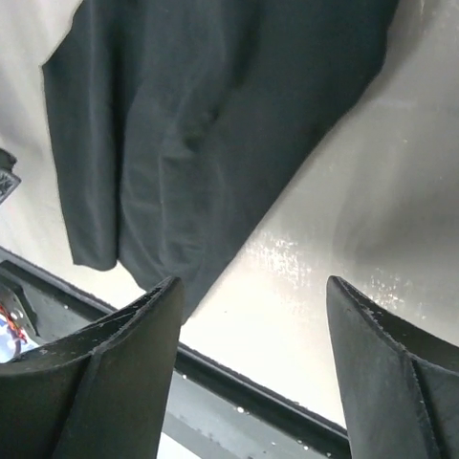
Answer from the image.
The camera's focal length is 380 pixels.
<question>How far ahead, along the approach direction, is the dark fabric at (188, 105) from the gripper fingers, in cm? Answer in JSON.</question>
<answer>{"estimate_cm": 5.8}</answer>
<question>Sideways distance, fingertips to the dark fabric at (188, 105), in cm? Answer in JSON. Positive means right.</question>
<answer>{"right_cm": -2.7}</answer>
